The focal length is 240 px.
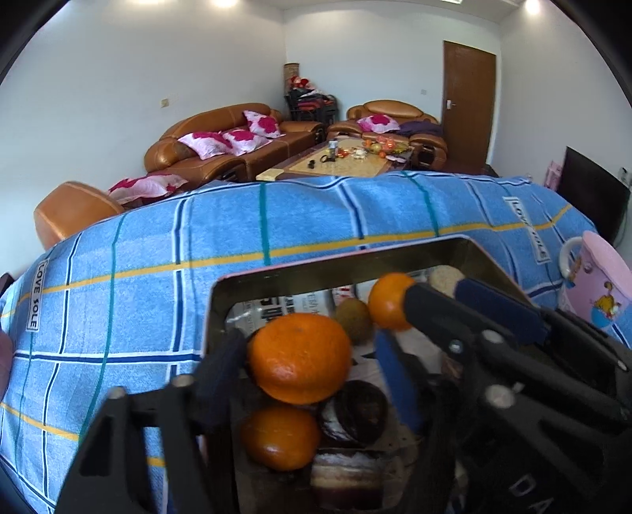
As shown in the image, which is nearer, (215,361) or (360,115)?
(215,361)

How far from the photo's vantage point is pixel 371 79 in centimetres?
277.6

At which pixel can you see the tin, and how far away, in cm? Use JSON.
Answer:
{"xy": [335, 257], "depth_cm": 15.8}

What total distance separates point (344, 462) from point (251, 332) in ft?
0.353

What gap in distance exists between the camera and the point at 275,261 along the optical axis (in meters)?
0.189

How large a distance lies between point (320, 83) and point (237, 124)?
6.221ft

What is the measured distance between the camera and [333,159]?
145.4cm

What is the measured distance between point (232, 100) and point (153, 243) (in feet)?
10.543

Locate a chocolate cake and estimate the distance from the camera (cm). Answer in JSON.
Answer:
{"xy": [356, 410], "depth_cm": 9.9}

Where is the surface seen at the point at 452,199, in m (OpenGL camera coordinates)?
(0.146, 0.071, -0.205)

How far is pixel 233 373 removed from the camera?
87mm

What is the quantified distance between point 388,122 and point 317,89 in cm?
150.2

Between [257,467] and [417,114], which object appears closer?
[257,467]

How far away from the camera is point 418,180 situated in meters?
0.220

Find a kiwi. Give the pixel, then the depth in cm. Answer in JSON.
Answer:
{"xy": [354, 320], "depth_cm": 14.8}

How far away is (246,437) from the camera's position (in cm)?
9.1

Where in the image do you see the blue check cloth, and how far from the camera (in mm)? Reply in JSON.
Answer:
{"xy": [157, 295], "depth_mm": 178}

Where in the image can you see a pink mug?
(597, 285)

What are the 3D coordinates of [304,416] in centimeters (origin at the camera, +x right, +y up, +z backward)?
(-0.2, -6.7, -9.7)

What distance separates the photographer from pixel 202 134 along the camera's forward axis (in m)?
1.761

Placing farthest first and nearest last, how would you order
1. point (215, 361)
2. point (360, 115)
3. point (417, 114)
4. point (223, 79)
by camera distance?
1. point (360, 115)
2. point (417, 114)
3. point (223, 79)
4. point (215, 361)

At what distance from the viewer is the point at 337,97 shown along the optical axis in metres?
3.163
